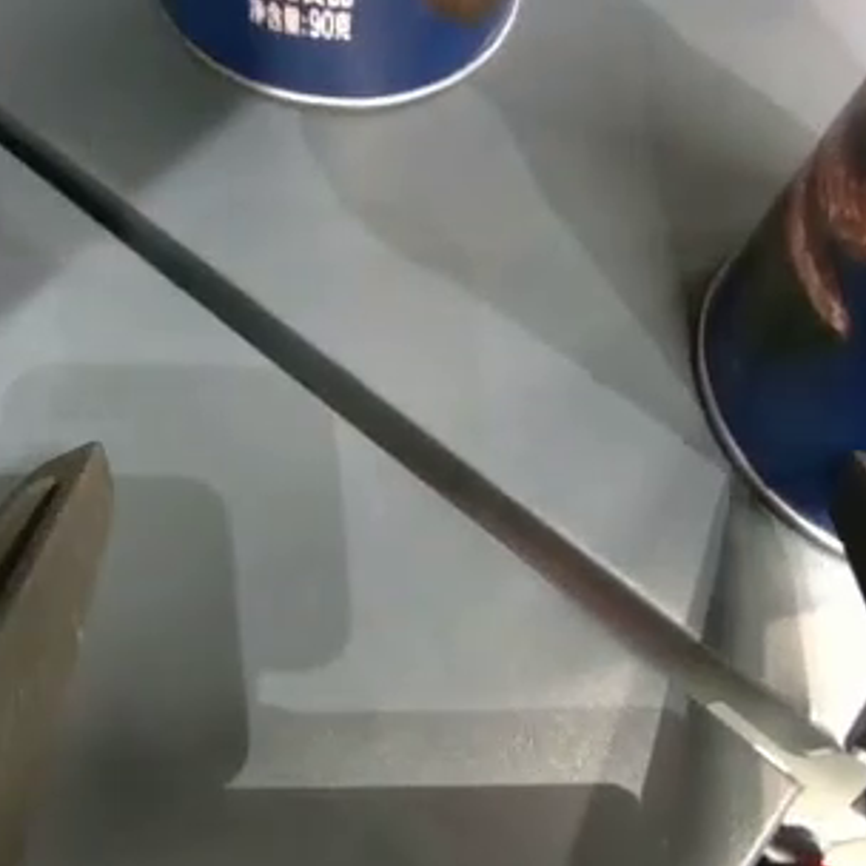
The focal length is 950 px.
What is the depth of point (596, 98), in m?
0.168
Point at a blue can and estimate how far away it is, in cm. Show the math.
Location: (326, 49)
Edge pixels: (197, 51), (491, 51)
Span in the image = 491 - 197 = 294 px
True span ≈ 5.1 cm
Distance = focal length * true span / span in the image = 950 * 5.1 / 294 = 16.5 cm
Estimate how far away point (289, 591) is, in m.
0.134
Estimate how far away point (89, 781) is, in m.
0.123
